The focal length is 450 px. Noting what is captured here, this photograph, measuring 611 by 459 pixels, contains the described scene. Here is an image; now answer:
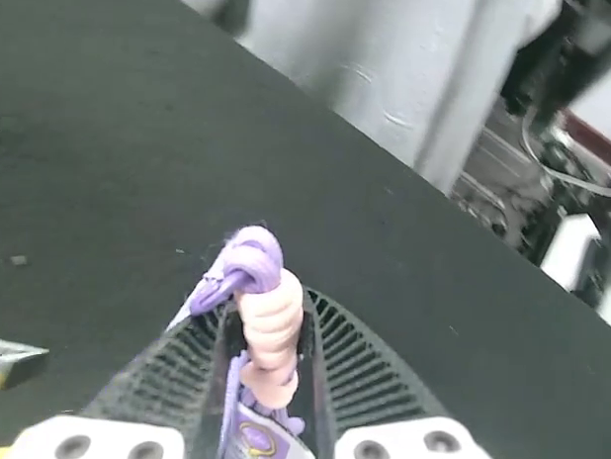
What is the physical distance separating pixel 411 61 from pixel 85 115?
41.7 centimetres

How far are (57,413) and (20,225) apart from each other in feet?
0.51

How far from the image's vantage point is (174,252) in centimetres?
38.1

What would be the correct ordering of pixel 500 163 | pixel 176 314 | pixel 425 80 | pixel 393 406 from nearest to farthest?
pixel 393 406, pixel 176 314, pixel 425 80, pixel 500 163

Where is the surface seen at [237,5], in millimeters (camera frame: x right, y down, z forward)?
(-91, -300, 597)

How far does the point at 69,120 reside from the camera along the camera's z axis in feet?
1.36

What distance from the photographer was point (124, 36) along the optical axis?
0.47 meters

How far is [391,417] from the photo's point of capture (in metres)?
0.09

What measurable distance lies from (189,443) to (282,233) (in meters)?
0.33

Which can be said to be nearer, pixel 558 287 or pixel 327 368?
pixel 327 368

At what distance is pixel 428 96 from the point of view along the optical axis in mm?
616

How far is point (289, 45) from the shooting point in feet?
1.97

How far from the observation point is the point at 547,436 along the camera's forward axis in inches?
14.85

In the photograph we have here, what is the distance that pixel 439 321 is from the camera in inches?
15.84

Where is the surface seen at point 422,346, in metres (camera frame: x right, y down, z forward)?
(0.100, 0.101, 0.389)

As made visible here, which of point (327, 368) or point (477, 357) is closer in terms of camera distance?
point (327, 368)

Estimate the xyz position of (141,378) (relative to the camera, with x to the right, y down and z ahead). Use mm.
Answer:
(-34, 31, 92)

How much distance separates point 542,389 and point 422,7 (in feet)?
1.54

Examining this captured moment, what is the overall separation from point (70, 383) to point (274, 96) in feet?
1.06

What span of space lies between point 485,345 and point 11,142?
45.8 cm

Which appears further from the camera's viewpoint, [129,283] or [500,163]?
[500,163]

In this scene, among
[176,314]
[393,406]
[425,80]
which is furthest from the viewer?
[425,80]

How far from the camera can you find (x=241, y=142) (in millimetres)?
441
